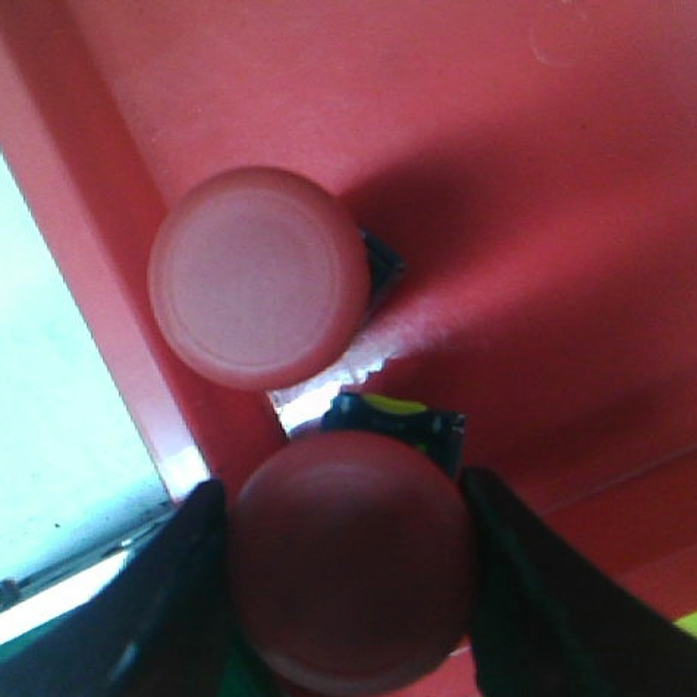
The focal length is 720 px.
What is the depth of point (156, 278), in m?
0.127
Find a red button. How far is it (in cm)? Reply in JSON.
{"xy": [258, 264], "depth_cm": 12.2}
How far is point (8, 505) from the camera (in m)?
0.219
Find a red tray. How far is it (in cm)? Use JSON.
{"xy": [584, 172], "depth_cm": 18.8}
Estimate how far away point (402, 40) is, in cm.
19.4
